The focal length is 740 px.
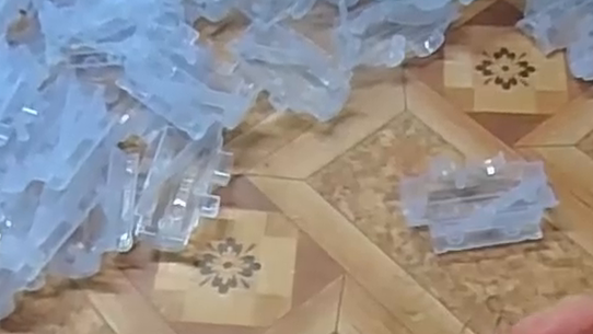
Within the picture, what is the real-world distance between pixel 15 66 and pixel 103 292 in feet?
0.405

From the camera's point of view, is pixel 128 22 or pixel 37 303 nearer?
pixel 37 303

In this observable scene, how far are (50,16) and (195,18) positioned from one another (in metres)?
0.076

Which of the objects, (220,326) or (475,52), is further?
(475,52)

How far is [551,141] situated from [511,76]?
0.044 m

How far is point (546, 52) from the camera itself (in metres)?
0.399

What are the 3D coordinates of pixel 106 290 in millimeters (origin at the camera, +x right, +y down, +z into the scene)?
(-88, 58, 344)

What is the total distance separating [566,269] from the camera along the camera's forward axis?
33.9 cm

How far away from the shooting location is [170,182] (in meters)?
0.365

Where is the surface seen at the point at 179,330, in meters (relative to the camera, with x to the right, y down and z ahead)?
(-0.052, 0.073, 0.332)

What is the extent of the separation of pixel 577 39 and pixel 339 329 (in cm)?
20.4

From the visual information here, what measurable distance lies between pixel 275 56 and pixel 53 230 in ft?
0.495

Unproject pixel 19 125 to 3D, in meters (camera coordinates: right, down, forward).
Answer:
(-0.132, -0.020, 0.353)

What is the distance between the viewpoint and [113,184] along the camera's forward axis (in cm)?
35.4

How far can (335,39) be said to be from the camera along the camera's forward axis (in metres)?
0.399

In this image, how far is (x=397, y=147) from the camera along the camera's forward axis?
0.376m

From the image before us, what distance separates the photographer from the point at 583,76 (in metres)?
0.387

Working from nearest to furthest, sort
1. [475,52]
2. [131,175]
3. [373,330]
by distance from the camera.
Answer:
[373,330], [131,175], [475,52]

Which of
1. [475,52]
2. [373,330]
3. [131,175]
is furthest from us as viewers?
[475,52]

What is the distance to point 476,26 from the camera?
412 mm

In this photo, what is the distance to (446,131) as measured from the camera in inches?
14.91

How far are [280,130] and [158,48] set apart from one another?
75 millimetres
